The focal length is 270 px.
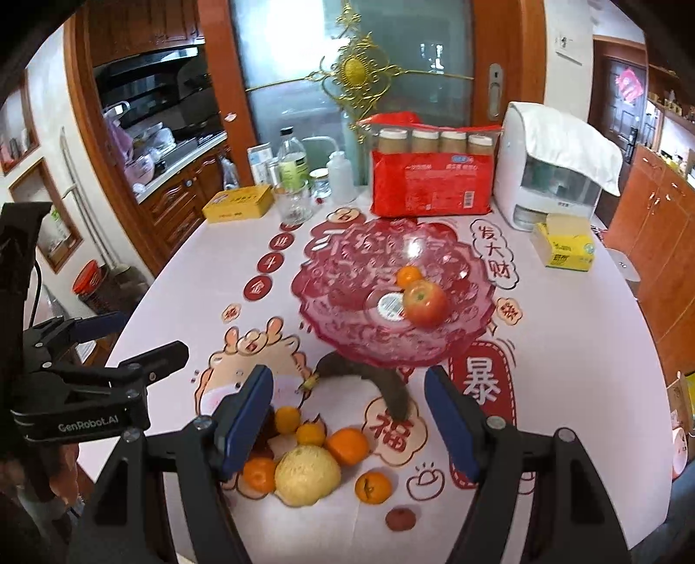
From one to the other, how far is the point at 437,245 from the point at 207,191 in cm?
171.1

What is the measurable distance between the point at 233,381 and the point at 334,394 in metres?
0.151

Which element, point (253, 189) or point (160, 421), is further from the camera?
point (253, 189)

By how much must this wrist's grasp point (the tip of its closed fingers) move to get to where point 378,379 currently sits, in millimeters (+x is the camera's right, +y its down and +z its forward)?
(35, 62, 182)

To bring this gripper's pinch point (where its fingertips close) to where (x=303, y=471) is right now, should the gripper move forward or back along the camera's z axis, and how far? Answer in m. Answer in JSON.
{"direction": "forward", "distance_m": 0.075}

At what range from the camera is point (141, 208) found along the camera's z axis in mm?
964

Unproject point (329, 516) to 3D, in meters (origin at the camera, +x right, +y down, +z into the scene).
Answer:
(-0.021, 0.244, 0.223)

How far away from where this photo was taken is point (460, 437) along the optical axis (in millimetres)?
67

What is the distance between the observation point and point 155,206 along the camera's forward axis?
111.0 cm

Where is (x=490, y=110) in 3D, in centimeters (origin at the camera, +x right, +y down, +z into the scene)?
(35.8, -47.5, 47.0)

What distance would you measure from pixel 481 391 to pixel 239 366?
342 millimetres

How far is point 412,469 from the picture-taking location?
0.253 metres

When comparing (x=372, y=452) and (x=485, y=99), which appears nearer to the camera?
(x=372, y=452)

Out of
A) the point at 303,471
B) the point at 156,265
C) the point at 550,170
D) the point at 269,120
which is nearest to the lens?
the point at 303,471

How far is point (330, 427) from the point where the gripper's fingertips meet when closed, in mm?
207

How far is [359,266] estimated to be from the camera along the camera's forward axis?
449 mm

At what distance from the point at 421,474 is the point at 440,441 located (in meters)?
0.047

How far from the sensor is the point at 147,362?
11.7 cm

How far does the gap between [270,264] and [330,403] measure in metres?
0.303

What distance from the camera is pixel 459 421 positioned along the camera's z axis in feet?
0.232

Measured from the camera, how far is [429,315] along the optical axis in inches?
13.39

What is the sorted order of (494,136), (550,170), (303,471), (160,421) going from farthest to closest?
(494,136)
(550,170)
(160,421)
(303,471)

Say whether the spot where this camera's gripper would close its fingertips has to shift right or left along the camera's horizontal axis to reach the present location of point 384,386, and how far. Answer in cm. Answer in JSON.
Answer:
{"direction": "right", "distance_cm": 4.2}

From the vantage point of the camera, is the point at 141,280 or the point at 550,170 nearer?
the point at 550,170

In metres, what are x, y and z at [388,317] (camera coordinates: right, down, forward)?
(0.060, 0.028, 0.391)

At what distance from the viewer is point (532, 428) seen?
25.5 centimetres

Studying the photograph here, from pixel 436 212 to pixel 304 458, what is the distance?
1.766ft
